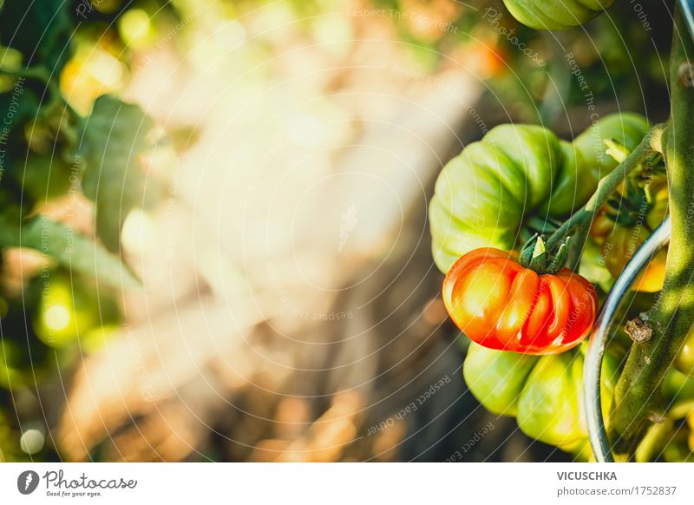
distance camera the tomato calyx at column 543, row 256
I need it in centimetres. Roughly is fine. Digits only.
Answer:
40
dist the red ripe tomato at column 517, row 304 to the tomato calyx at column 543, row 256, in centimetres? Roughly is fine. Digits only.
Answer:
3
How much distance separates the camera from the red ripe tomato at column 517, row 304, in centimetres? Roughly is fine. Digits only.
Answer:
40
